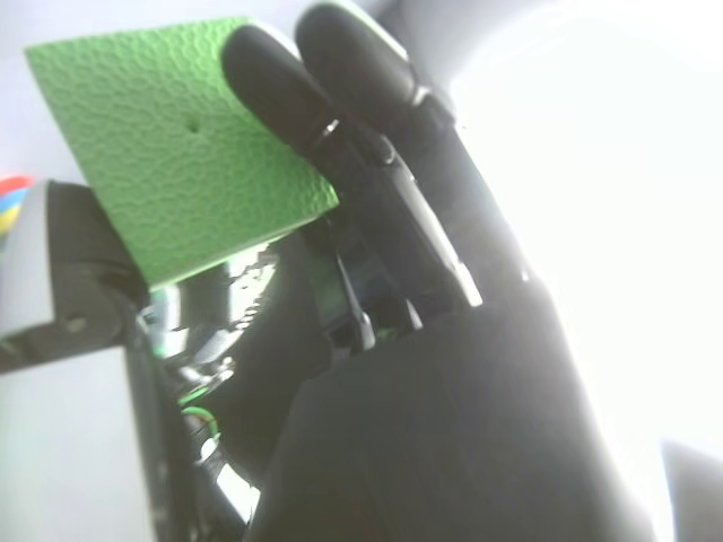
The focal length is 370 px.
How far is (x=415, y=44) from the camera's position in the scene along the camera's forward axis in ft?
1.365
